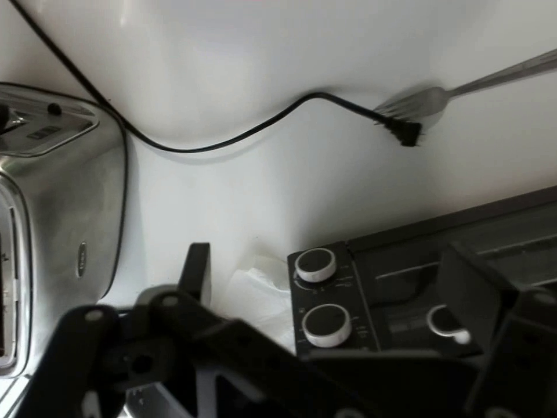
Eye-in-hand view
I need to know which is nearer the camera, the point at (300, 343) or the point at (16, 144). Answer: the point at (16, 144)
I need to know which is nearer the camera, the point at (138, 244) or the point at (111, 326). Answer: the point at (111, 326)
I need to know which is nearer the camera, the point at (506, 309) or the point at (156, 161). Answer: the point at (506, 309)
